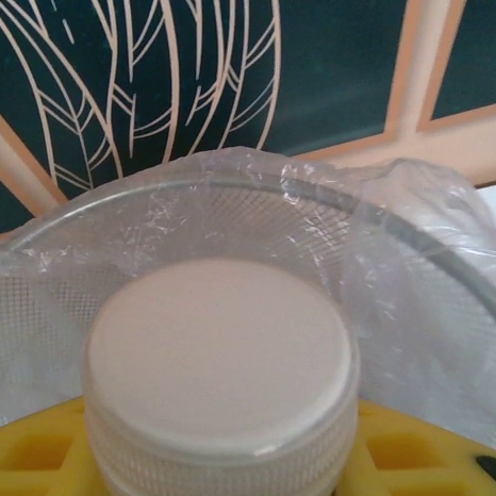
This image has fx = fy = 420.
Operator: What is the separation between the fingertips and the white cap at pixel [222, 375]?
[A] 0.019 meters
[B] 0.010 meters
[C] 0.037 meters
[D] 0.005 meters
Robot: C
